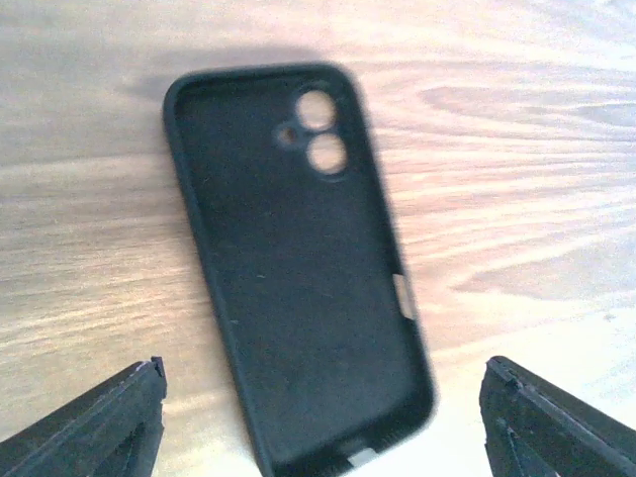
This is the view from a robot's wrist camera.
far object point column 47, row 346 vs point column 309, row 193:
Point column 309, row 193.
point column 567, row 48 distance to camera:
0.235 m.
distance from camera to point column 354, row 14:
0.174 m.
point column 198, row 133 depth value:
0.138 m.
point column 477, row 243 observed depth:
0.195 m.
